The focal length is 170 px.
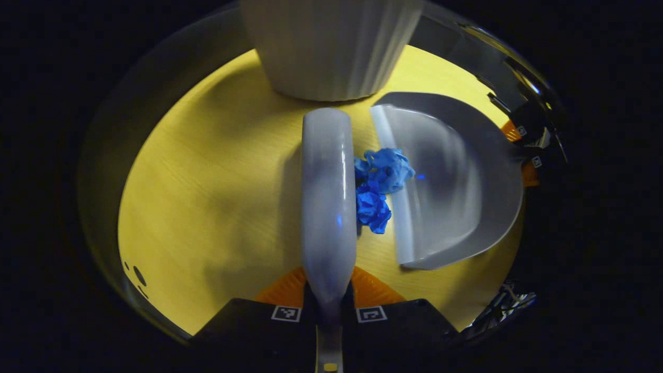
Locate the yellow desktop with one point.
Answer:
(204, 207)

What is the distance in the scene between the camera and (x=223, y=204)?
0.512 ft

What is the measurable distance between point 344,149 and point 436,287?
19.8 centimetres

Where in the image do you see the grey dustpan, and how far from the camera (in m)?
(451, 186), 0.164 m

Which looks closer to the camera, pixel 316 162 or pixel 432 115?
pixel 316 162

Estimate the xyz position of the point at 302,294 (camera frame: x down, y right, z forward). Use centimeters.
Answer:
(8.0, -1.9, 8.7)

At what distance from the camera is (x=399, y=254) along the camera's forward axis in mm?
147

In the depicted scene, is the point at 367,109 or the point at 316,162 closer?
the point at 316,162

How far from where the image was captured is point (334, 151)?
11.9 cm

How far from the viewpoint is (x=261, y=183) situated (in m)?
0.16

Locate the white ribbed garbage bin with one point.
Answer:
(330, 44)

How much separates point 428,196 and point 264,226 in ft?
0.57

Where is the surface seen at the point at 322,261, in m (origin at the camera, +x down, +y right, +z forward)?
(0.054, -0.006, 0.097)

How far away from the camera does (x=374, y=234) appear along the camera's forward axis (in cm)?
15.3

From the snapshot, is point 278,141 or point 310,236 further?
point 278,141

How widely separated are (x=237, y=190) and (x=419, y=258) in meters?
0.21

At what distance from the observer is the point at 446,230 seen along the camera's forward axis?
0.15 metres

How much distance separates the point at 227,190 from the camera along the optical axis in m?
0.16

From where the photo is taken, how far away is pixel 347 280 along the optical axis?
0.317 feet

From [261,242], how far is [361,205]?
10.4 cm

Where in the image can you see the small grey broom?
(328, 196)
